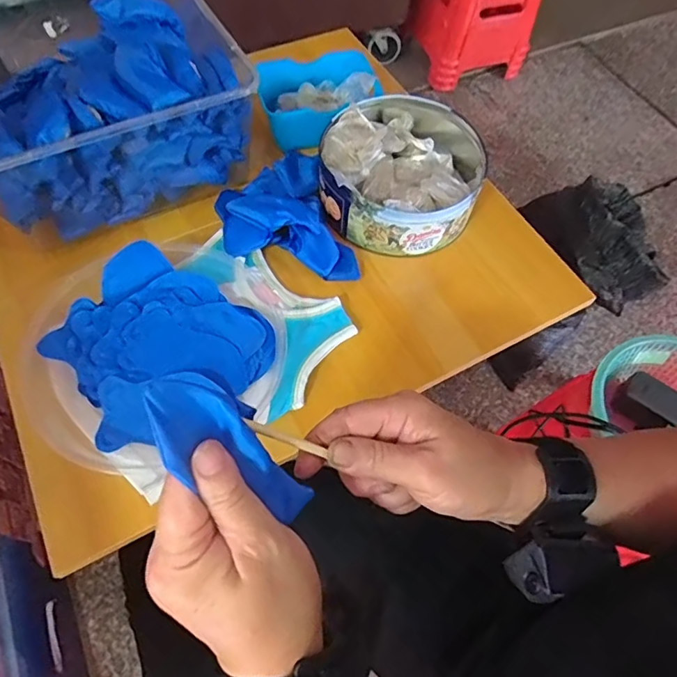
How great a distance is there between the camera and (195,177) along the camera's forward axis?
560 mm

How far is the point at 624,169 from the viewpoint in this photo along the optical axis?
4.332ft

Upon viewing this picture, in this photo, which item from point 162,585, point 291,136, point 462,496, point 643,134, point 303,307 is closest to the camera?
point 162,585

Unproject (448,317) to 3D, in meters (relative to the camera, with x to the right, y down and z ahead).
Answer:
(0.119, -0.023, 0.532)

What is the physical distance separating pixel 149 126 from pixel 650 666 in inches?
21.21

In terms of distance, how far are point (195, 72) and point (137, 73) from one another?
0.055m

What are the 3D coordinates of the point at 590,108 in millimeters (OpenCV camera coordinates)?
(711, -650, 1389)

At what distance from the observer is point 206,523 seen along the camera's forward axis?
0.766ft

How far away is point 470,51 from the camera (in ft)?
4.436

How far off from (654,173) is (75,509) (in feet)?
4.948

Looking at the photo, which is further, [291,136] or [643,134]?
[643,134]

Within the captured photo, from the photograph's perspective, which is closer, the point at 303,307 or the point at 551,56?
the point at 303,307

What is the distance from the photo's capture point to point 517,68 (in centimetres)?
141.3

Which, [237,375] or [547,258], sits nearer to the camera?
[237,375]

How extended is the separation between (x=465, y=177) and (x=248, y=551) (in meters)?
0.551

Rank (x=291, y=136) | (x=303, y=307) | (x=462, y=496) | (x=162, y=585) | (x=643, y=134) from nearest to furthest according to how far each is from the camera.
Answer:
(x=162, y=585), (x=462, y=496), (x=303, y=307), (x=291, y=136), (x=643, y=134)

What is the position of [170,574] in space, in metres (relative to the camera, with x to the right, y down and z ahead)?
(-0.075, 0.106, 0.221)

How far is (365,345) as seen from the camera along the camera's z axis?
1.716 feet

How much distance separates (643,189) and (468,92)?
537 mm

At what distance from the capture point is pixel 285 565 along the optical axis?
232 mm

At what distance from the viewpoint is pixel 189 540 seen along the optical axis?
0.737 ft

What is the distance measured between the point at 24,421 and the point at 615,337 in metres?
1.083

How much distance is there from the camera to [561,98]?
4.548ft
